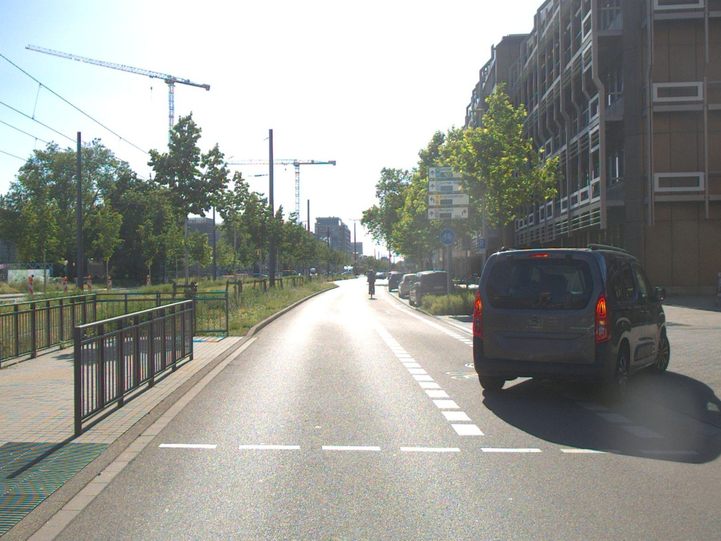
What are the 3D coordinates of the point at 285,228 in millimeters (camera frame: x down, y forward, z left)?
(-2734, 50329, 5073)

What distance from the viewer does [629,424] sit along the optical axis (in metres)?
7.66

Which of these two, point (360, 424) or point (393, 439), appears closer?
point (393, 439)

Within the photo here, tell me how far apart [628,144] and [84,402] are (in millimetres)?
33614

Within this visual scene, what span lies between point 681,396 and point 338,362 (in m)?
5.18

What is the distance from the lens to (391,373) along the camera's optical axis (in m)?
11.0

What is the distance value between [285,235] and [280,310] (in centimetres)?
2388

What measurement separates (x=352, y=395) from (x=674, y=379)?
4812 mm

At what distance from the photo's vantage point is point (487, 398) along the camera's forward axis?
899 centimetres

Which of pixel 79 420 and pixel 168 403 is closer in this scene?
pixel 79 420

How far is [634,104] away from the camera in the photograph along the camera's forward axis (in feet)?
120

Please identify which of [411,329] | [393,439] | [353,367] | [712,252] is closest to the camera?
[393,439]

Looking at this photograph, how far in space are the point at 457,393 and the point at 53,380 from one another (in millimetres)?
5424

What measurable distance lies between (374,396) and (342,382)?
1.12 m

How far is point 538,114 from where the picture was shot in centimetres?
5204

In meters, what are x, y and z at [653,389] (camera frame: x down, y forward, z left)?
(1.45, 9.71, -3.76)

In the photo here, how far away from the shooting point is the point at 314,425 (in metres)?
7.35

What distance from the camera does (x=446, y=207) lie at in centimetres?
3881

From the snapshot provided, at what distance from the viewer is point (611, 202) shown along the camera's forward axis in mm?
37118

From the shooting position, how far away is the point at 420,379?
34.0 ft

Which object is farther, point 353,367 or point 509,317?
point 353,367

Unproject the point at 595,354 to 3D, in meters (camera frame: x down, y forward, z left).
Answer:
(0.90, 8.55, -2.67)

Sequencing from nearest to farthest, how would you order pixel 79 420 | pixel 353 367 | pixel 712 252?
pixel 79 420 → pixel 353 367 → pixel 712 252
